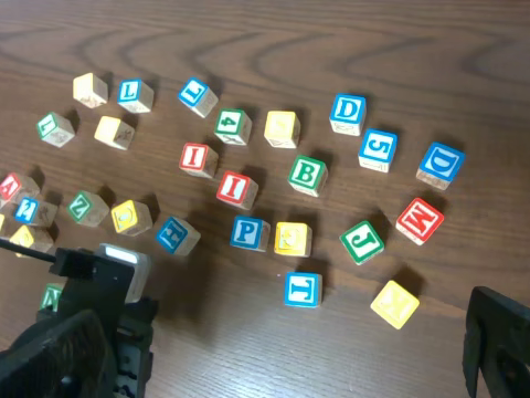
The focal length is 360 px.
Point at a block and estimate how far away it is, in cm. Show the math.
Position in the image: (420, 221)
Edges: (407, 237), (430, 206)
Apparent size = √((430 − 407)² + (237 − 206)²) = 39 px
Actual size ≈ 3.4 cm
Depth = focal length × actual size ÷ apparent size = 360 × 3.4 ÷ 39 = 31.4 cm
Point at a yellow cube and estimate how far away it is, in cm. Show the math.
Position in the image: (394, 304)
Edges: (384, 318), (405, 291)
Apparent size = √((405 − 384)² + (318 − 291)²) = 34 px
Actual size ≈ 2.9 cm
Depth = focal length × actual size ÷ apparent size = 360 × 2.9 ÷ 34 = 30.7 cm
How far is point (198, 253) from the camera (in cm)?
40.1
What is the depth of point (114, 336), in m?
0.28
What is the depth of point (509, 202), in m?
0.33
